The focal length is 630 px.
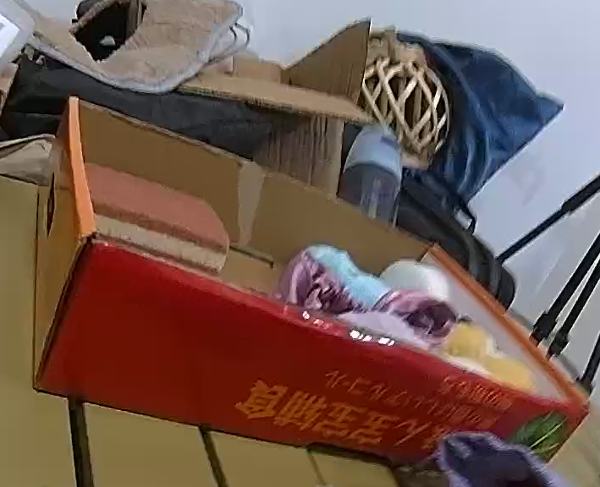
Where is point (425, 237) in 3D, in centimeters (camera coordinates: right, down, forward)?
(14.0, -1.0, 69.6)

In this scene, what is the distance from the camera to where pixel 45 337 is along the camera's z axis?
0.229 metres

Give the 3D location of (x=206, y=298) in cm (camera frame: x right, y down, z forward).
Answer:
(-3.5, 2.0, 23.2)

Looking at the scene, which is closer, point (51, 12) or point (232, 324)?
point (232, 324)

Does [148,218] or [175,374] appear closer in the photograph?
[175,374]

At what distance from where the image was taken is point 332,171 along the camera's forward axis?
692mm

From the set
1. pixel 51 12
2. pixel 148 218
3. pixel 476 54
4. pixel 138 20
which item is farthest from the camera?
pixel 476 54

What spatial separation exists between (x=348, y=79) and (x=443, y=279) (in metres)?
0.331

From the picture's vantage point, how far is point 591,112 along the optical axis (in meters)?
1.332

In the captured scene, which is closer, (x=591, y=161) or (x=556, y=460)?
(x=556, y=460)

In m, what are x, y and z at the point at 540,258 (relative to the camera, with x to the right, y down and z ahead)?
(0.579, 0.019, 1.443)

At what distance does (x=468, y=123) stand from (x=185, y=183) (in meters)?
0.640

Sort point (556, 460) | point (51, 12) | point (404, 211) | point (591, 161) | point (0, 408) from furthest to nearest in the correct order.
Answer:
point (591, 161) > point (51, 12) > point (404, 211) > point (556, 460) > point (0, 408)

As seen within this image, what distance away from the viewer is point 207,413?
262mm

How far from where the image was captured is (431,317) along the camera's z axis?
0.403 metres

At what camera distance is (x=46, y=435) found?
0.211m

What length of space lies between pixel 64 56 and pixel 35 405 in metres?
0.360

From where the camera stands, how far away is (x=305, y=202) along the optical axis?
0.491m

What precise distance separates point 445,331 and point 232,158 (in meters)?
0.193

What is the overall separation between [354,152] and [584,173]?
912mm

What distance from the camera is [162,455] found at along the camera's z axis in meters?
0.236

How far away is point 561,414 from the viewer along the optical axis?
34.8 cm

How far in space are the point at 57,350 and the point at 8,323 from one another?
0.053 m
